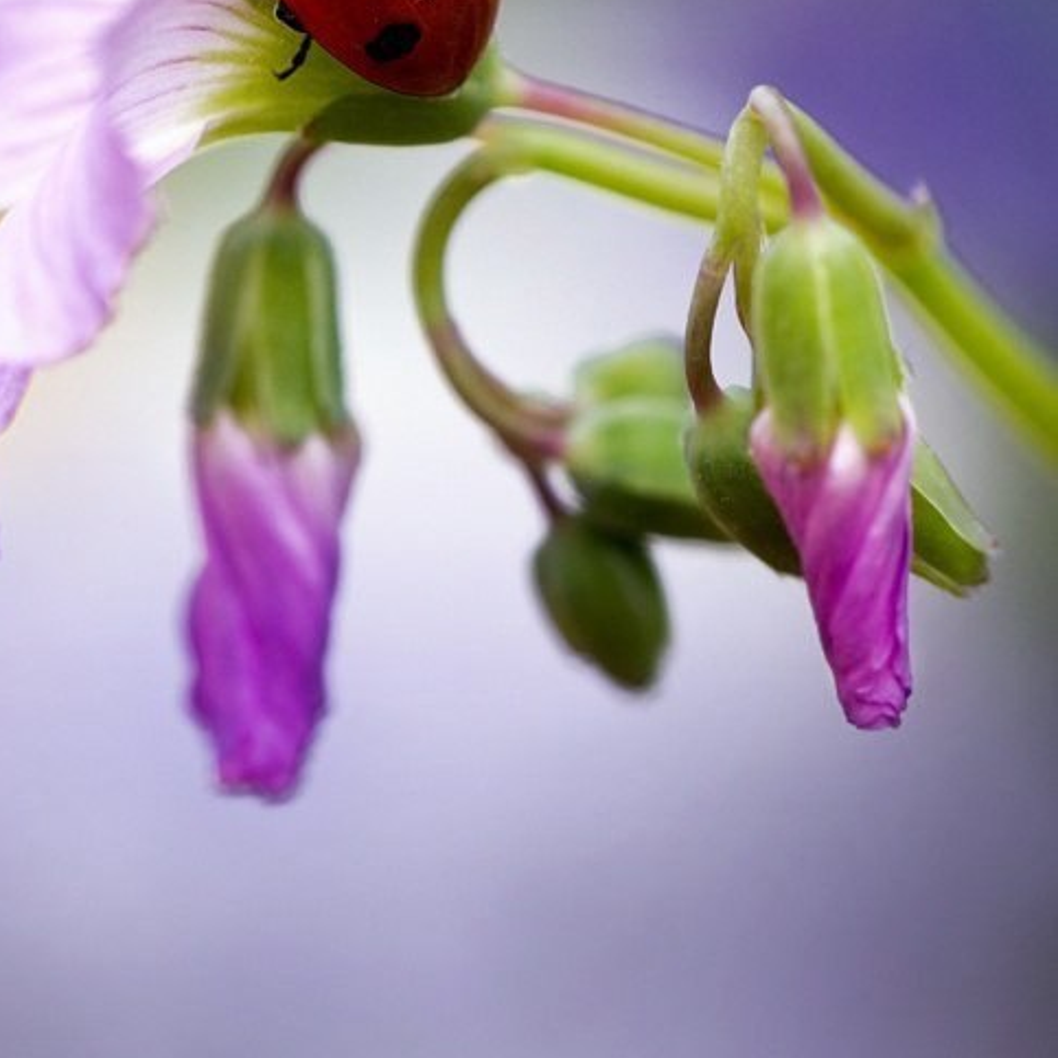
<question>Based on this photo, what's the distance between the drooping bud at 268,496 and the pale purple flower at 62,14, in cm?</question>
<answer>1.0 centimetres</answer>
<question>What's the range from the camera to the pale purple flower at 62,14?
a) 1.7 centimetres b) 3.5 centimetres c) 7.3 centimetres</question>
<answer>c)</answer>
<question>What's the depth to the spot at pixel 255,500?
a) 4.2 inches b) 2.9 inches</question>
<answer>b)</answer>
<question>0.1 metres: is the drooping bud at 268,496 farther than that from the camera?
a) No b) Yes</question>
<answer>a)</answer>
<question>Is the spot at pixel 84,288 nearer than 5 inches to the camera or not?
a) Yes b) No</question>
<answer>a)</answer>
